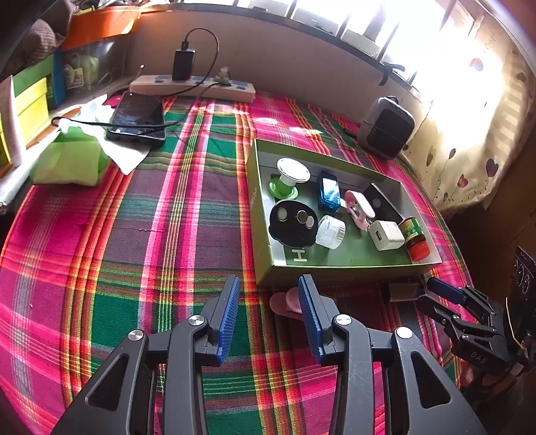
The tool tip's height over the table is 24 millimeters.
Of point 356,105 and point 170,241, point 170,241 is lower.
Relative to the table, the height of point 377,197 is 24 millimeters.
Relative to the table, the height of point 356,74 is 143 millimeters.
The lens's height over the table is 144 millimeters.
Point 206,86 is 21 millimeters above the table.
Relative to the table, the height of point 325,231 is 25 millimeters.
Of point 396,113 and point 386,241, point 386,241 is lower.
